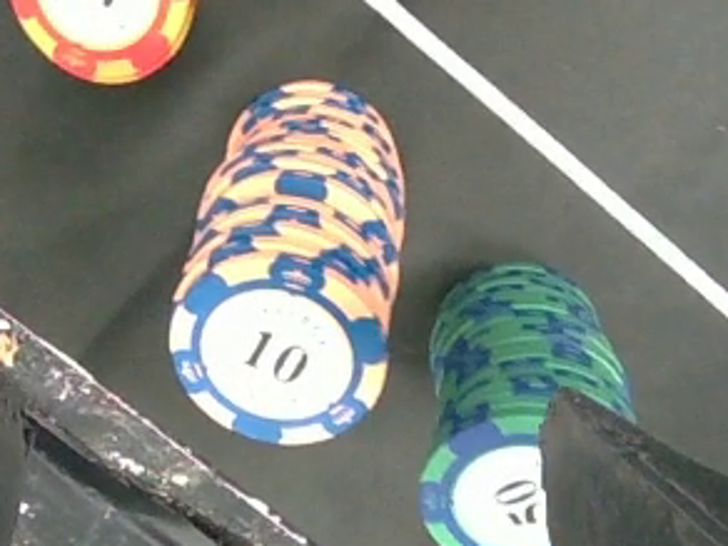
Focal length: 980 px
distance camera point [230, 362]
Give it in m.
about 0.179 m
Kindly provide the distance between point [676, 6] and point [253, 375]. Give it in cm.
about 11.6 cm
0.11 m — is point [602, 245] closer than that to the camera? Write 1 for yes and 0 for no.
0
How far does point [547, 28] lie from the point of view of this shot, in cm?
about 21.3 cm
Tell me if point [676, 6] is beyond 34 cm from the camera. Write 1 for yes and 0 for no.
0
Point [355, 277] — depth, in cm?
about 17.3 cm
